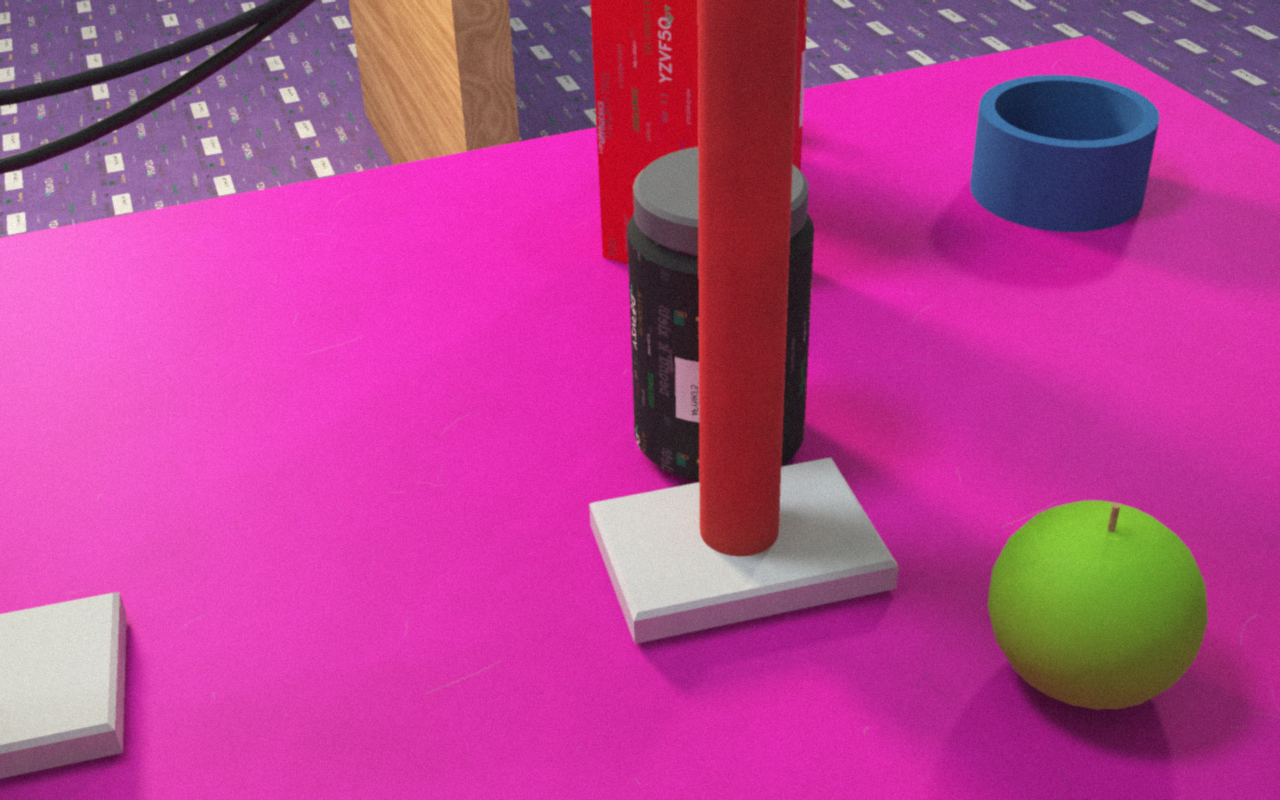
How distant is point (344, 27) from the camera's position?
9.379 ft

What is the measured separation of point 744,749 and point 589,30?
2.475 m

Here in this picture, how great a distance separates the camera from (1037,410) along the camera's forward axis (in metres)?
0.632

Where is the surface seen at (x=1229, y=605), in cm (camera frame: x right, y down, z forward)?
(21.4, 7.5, 53.1)

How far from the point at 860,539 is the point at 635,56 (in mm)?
262

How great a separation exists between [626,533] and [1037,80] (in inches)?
15.89

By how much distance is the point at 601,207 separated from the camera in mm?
732

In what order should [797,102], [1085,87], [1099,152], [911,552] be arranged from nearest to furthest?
[911,552] → [797,102] → [1099,152] → [1085,87]

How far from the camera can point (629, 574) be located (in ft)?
1.743

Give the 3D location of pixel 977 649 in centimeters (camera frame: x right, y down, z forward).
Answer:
(11.9, 8.8, 51.7)

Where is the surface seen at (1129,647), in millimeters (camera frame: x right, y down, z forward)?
(152, 77, 454)

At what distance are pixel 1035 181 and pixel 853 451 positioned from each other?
223mm

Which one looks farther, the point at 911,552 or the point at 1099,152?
the point at 1099,152

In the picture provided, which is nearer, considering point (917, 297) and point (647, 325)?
point (647, 325)

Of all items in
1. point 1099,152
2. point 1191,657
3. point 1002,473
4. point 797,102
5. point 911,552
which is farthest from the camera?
point 1099,152

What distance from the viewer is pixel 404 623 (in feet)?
1.756

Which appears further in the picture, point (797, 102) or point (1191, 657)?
point (797, 102)

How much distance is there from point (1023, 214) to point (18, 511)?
19.83 inches

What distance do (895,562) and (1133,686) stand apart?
0.101 m

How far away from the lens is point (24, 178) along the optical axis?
2354mm

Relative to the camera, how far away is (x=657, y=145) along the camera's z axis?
2.281 feet

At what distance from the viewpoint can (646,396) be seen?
58.4cm

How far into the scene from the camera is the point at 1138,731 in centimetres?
48.4
